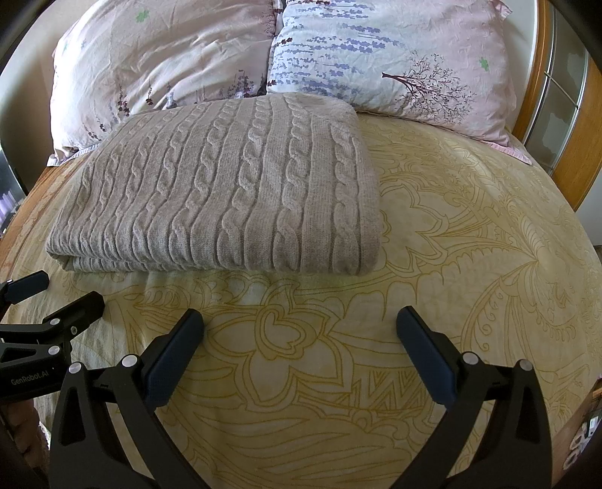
The camera sees point column 307, row 340 at a depth of 9.6 centimetres.
Relative to the camera, point column 448, row 315 sits at a depth of 10.3 centimetres.
Point column 310, row 90 sits 23.8 centimetres from the camera.
Between point column 195, row 67 and point column 446, row 169, the nearer to the camera turns out to be point column 446, row 169.
